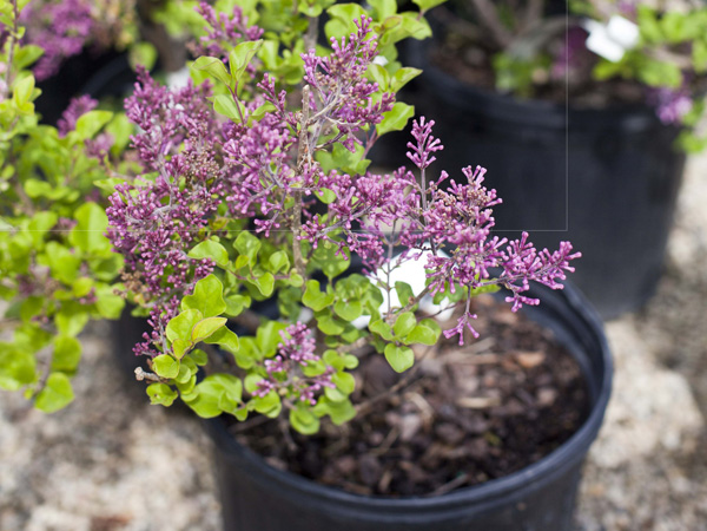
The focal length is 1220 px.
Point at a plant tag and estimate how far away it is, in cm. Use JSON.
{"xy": [415, 282], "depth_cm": 70.9}
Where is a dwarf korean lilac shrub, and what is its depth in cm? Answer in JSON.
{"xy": [298, 235], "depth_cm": 62.6}
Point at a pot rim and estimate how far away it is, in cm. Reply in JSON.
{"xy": [469, 492], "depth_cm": 71.7}
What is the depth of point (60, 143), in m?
0.740
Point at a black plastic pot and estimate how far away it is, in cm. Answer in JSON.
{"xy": [563, 177], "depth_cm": 107.8}
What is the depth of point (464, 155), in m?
1.091
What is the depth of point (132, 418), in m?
1.092
